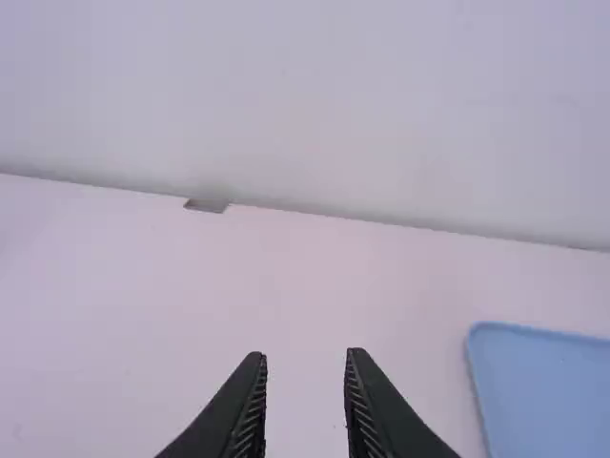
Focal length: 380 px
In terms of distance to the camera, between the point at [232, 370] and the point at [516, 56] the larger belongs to the point at [516, 56].
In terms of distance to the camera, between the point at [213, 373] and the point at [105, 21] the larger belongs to the point at [105, 21].
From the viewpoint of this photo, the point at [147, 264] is 47 centimeters away.
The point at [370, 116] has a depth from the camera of 51 centimeters.
